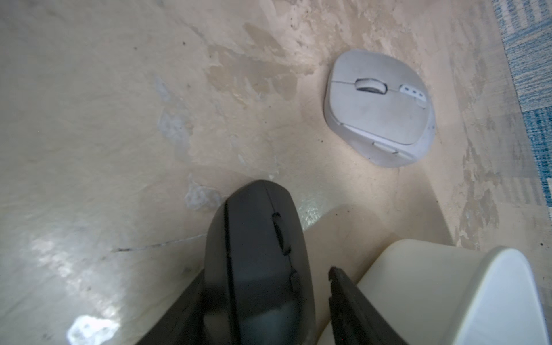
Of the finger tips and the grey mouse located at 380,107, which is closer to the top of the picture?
The grey mouse located at 380,107 is nearer the top of the picture than the finger tips.
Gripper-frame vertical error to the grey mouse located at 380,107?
You'd move 6.7 centimeters up.
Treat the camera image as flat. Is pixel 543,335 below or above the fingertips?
In the camera image, pixel 543,335 is below the fingertips.
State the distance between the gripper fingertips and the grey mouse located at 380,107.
My estimate: 11.4 centimeters.
